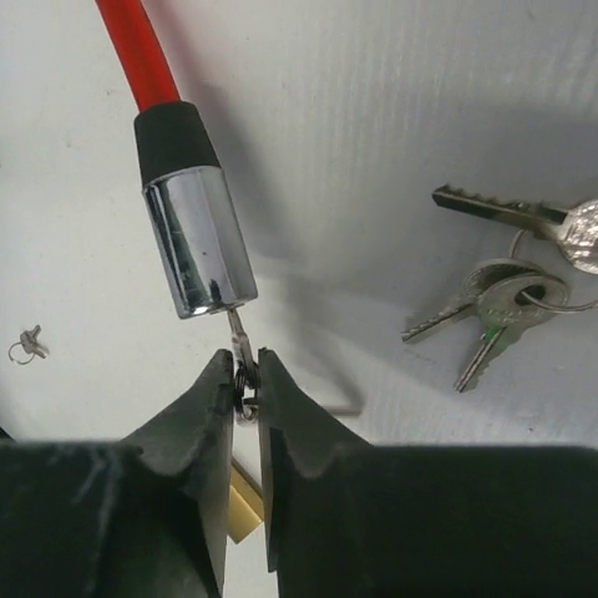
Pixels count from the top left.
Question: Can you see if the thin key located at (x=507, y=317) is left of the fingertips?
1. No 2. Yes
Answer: 1

